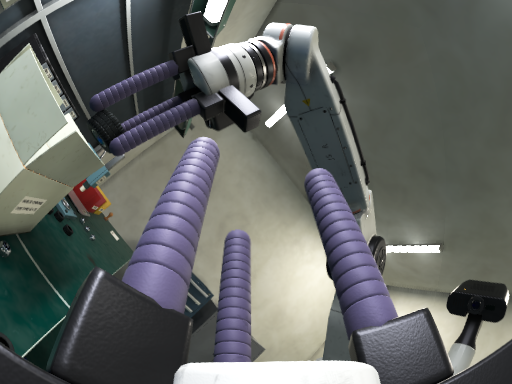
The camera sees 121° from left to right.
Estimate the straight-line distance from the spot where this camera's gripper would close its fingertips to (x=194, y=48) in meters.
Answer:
0.170

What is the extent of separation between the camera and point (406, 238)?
225.5cm

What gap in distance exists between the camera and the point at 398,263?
102.98 inches

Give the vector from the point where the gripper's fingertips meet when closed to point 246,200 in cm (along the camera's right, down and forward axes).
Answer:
(-11.5, 10.6, 281.7)

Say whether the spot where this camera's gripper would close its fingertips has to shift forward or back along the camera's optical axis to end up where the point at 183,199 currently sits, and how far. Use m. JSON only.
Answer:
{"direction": "back", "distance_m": 0.069}

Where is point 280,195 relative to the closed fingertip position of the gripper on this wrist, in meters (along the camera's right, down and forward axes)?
(0.320, 0.047, 3.002)

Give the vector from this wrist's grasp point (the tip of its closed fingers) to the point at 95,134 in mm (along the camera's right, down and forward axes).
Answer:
(-156, -55, 56)

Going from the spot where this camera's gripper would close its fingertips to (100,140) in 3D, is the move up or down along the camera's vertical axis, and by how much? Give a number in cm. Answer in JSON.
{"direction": "up", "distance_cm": 4.9}

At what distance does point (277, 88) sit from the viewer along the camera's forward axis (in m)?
2.256

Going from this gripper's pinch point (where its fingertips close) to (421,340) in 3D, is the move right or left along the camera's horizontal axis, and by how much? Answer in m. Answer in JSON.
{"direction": "right", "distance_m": 0.045}

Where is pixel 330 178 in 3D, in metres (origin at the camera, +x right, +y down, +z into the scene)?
(0.038, -0.007, 0.119)

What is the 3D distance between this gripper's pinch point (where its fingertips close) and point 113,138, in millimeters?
144

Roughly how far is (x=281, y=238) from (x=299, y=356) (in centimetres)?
178.8

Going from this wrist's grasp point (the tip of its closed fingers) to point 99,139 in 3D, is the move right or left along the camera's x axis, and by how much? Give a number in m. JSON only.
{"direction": "left", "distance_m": 0.154}

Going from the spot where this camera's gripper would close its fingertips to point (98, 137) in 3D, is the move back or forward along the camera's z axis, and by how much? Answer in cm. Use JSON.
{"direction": "forward", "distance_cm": 6.0}

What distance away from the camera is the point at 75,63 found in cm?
71.0

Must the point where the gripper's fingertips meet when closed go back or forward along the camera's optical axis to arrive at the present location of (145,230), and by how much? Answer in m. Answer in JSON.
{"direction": "back", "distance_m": 0.079}

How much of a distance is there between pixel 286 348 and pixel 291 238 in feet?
5.125

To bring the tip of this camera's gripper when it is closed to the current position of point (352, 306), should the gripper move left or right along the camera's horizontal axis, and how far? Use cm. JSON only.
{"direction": "right", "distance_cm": 3.0}
